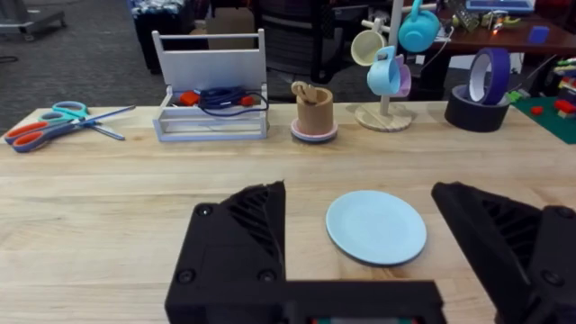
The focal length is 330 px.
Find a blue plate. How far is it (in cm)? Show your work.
Pixel: (374, 224)
Endpoints: (327, 217), (426, 237)
Apparent size = √((426 - 327)² + (237 - 217)²) = 101 px
Physical size ≈ 11.3 cm
Distance = focal length · physical size / apparent size = 330 · 11.3 / 101 = 36.9 cm
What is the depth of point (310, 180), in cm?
46.7
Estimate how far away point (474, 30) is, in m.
1.437
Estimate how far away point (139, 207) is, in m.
0.428
